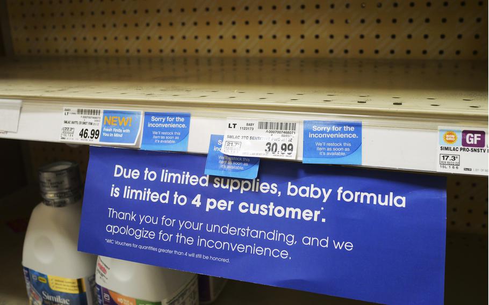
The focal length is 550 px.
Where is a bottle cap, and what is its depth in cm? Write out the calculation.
Position in the image: (60, 183)
Opposite edges: (58, 206), (61, 161)
Span in the image = sqrt((61 - 58)^2 + (206 - 161)^2) = 45 px
Actual span: about 4.7 cm
Depth = focal length * actual span / span in the image = 550 * 4.7 / 45 = 57.4 cm
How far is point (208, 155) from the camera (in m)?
0.447
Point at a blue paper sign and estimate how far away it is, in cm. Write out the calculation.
Position in the image: (332, 142)
Opposite edges: (303, 141), (361, 143)
Span in the image = sqrt((361 - 303)^2 + (143 - 141)^2) = 58 px
Actual span: about 4.4 cm
Depth = focal length * actual span / span in the image = 550 * 4.4 / 58 = 41.7 cm
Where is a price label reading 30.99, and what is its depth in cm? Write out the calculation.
Position in the image: (261, 138)
Opposite edges: (224, 137), (297, 139)
Span in the image = sqrt((297 - 224)^2 + (139 - 137)^2) = 73 px
Actual span: about 5.7 cm
Depth = focal length * actual span / span in the image = 550 * 5.7 / 73 = 42.9 cm
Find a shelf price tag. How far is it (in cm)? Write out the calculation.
Position in the image: (100, 126)
Opposite edges: (62, 125), (140, 127)
Span in the image = sqrt((140 - 62)^2 + (127 - 125)^2) = 78 px
Actual span: about 6.7 cm
Depth = focal length * actual span / span in the image = 550 * 6.7 / 78 = 47.2 cm
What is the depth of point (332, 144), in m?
0.417
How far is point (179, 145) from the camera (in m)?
0.452
